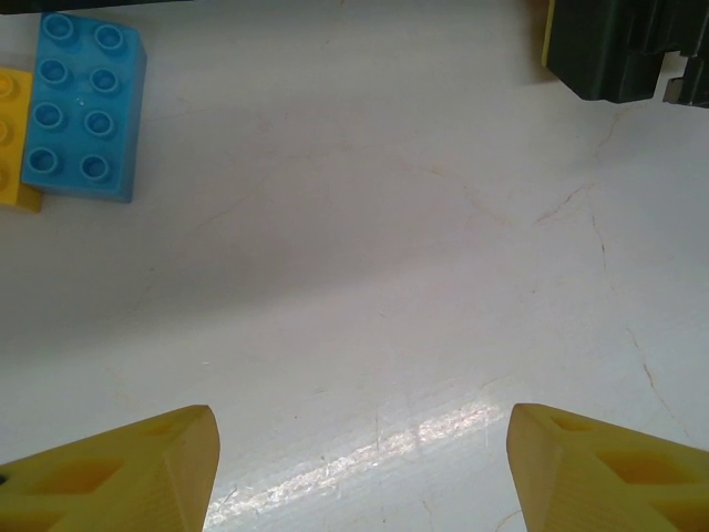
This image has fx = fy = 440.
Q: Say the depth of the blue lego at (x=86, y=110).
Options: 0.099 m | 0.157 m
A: 0.157 m
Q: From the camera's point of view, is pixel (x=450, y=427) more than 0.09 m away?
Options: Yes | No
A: Yes
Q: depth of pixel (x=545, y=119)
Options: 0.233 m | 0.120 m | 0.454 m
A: 0.233 m
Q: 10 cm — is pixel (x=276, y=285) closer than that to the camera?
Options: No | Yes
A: No
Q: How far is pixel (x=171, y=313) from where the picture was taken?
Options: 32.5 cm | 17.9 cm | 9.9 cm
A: 17.9 cm
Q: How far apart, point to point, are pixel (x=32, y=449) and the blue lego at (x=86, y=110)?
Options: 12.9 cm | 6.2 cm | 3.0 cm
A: 12.9 cm
